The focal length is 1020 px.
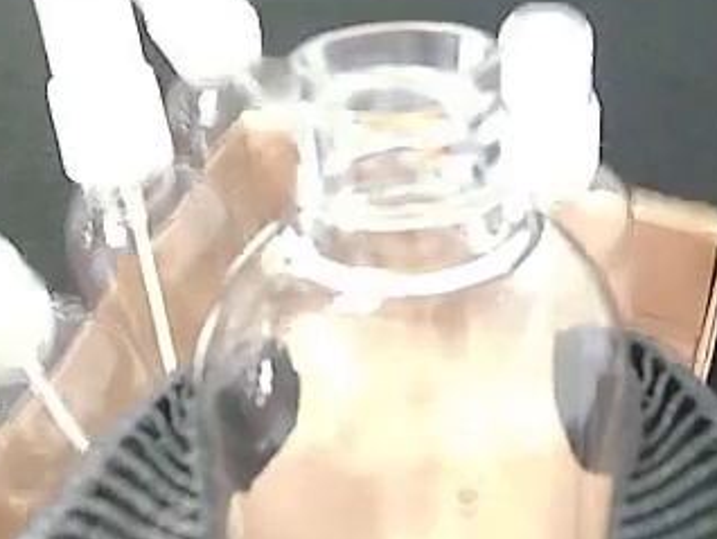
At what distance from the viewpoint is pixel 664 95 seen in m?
0.354

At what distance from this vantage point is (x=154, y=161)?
0.759 ft

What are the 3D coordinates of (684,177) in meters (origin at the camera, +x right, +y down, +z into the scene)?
(0.109, -0.031, 0.333)

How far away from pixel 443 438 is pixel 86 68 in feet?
0.470

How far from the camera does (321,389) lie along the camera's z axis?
0.328ft

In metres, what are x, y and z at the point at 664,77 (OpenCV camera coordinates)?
(0.110, -0.069, 0.358)

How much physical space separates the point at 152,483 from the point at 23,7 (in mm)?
366

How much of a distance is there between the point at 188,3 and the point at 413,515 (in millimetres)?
166

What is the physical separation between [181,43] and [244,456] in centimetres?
16.0

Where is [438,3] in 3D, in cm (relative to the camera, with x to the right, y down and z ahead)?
(3.1, -10.4, 39.2)

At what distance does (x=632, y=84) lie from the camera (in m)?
0.359

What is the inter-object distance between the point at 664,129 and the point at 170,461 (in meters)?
0.280

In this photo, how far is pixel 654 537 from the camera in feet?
0.301

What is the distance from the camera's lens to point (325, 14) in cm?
39.7

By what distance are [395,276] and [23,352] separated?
0.126m

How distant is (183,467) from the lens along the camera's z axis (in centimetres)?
10.3

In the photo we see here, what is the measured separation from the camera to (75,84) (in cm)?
21.5

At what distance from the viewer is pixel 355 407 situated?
99 mm
